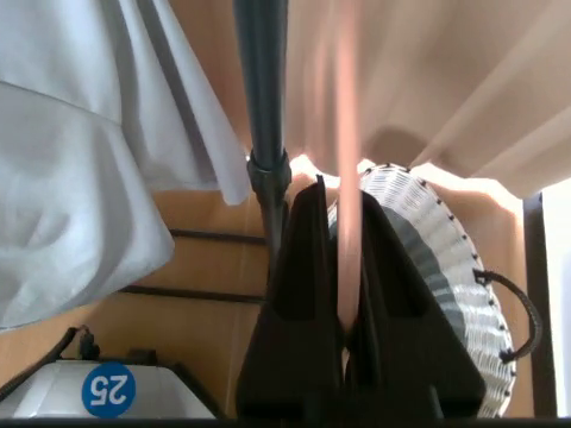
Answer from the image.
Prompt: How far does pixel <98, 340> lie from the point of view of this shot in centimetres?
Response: 97.7 centimeters

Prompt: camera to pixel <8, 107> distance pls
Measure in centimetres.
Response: 28.8 centimeters

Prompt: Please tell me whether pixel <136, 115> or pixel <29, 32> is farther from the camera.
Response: Pixel <136, 115>

